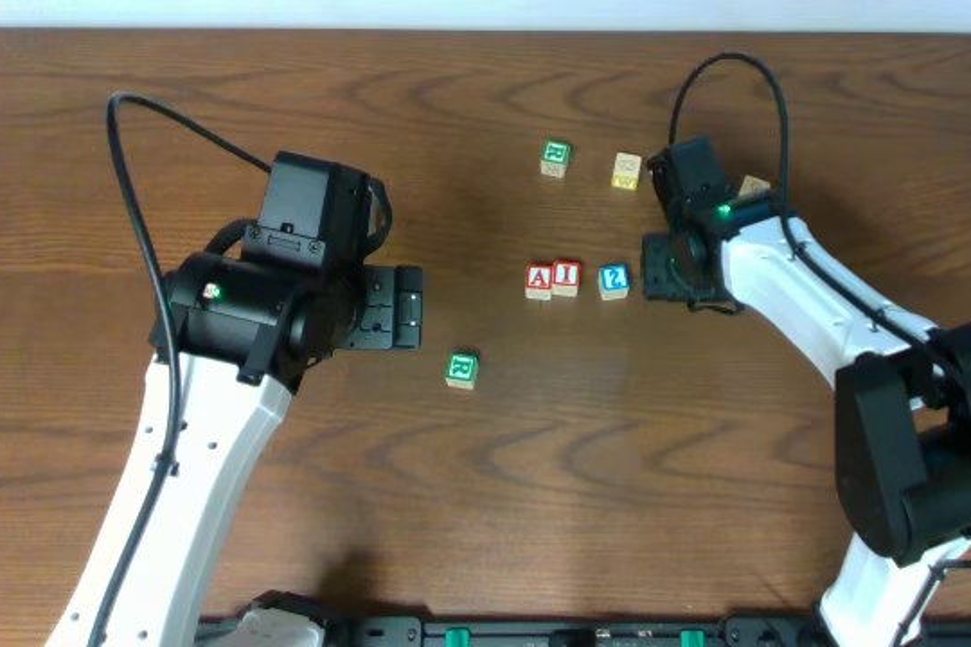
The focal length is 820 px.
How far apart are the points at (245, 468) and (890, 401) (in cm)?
36.2
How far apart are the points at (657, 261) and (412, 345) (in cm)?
29.4
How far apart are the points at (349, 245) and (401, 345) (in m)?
0.136
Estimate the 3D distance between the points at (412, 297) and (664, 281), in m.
0.289
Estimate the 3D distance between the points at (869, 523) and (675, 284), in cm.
36.3
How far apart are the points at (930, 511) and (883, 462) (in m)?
0.045
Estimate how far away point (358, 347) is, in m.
0.625
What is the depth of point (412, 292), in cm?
65.0
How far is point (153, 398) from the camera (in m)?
0.423
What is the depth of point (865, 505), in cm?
50.4
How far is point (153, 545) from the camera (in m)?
0.399
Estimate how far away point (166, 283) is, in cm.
45.6
